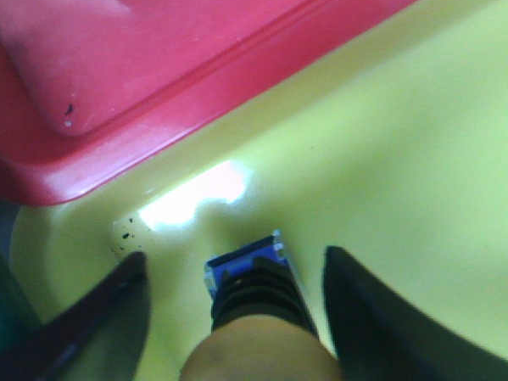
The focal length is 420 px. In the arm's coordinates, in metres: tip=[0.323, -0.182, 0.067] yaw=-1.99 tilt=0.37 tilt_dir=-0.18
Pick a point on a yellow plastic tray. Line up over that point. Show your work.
Yellow plastic tray: pixel (373, 154)
Going straight down, the gripper lands at: (244, 282)
Gap right in the picture ≈ 0.047 m
Gap up in the picture ≈ 0.036 m
Picture right, in the arm's axes = (cos(yaw), sin(yaw)) = (cos(-1.99), sin(-1.99)) = (-0.407, -0.913)
Picture up, in the arm's axes = (-sin(yaw), cos(yaw)) = (0.913, -0.407)
Move = gap right × picture right + gap up × picture up = 0.047 × (-0.407, -0.913) + 0.036 × (0.913, -0.407) = (0.014, -0.058) m
Goal = tip + move = (0.323, -0.182) + (0.014, -0.058) = (0.337, -0.240) m
Distance to move = √(0.014² + (-0.058)²) = 0.060 m
Already lined up (within 0.02 m)? 0.060 ≥ 0.02, so no
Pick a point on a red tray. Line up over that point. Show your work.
Red tray: pixel (85, 81)
Going straight down, the gripper lands at: (244, 282)
Gap right in the picture ≈ -0.068 m
Gap up in the picture ≈ 0.068 m
Picture right, in the arm's axes = (cos(yaw), sin(yaw)) = (cos(-1.99), sin(-1.99)) = (-0.407, -0.913)
Picture up, in the arm's axes = (-sin(yaw), cos(yaw)) = (0.913, -0.407)
Move = gap right × picture right + gap up × picture up = -0.068 × (-0.407, -0.913) + 0.068 × (0.913, -0.407) = (0.090, 0.034) m
Goal = tip + move = (0.323, -0.182) + (0.090, 0.034) = (0.413, -0.148) m
Distance to move = √(0.090² + 0.034²) = 0.096 m
Already lined up (within 0.02 m)? 0.096 ≥ 0.02, so no
